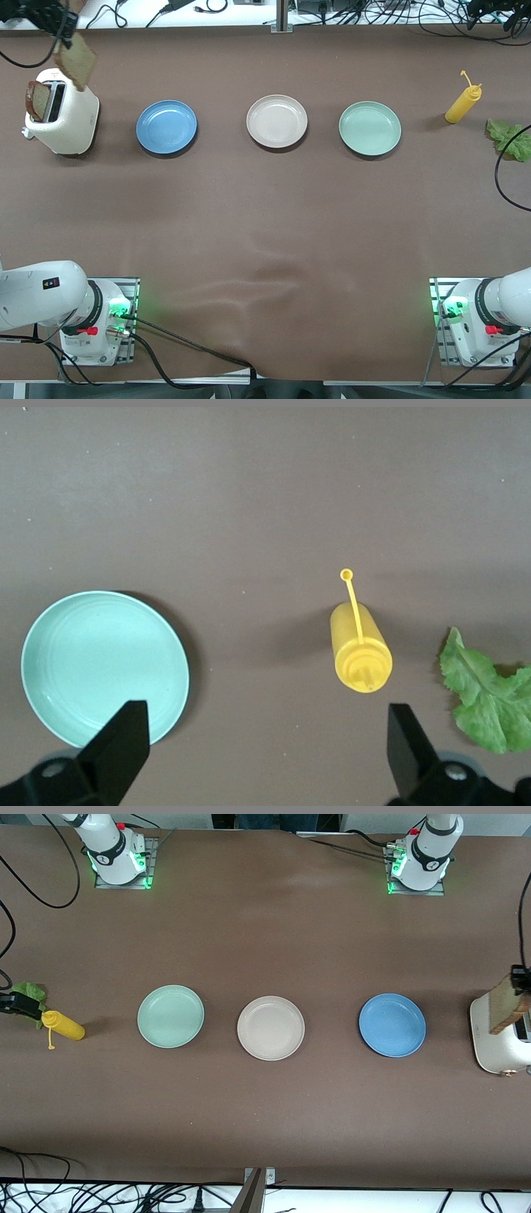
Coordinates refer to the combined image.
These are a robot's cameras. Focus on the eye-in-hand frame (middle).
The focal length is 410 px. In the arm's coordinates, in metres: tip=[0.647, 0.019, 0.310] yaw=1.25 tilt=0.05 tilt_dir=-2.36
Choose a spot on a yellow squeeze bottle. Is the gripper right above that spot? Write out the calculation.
Yellow squeeze bottle: at (359, 649)
Going straight down, the gripper lands at: (299, 590)
Error right in the picture ≈ 0.053 m
Error up in the picture ≈ -0.024 m
Picture right, in the arm's axes = (cos(yaw), sin(yaw)) = (cos(1.25), sin(1.25)) = (0.315, 0.949)
Picture up, in the arm's axes = (-sin(yaw), cos(yaw)) = (-0.949, 0.315)
Move = error right × picture right + error up × picture up = 0.053 × (0.315, 0.949) + (-0.024) × (-0.949, 0.315) = (0.039, 0.043) m
New position = tip + move = (0.647, 0.019) + (0.039, 0.043) = (0.686, 0.062) m
Distance to move = √(0.039² + 0.043²) = 0.058 m
Lined up (within 0.02 m)? 0.058 ≥ 0.02, so no
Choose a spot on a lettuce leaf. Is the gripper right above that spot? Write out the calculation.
Lettuce leaf: at (502, 694)
Going straight down, the gripper lands at: (299, 590)
Error right in the picture ≈ 0.229 m
Error up in the picture ≈ -0.119 m
Picture right, in the arm's axes = (cos(yaw), sin(yaw)) = (cos(1.25), sin(1.25)) = (0.315, 0.949)
Picture up, in the arm's axes = (-sin(yaw), cos(yaw)) = (-0.949, 0.315)
Move = error right × picture right + error up × picture up = 0.229 × (0.315, 0.949) + (-0.119) × (-0.949, 0.315) = (0.185, 0.180) m
New position = tip + move = (0.647, 0.019) + (0.185, 0.180) = (0.832, 0.199) m
Distance to move = √(0.185² + 0.180²) = 0.258 m
Lined up (within 0.02 m)? 0.258 ≥ 0.02, so no
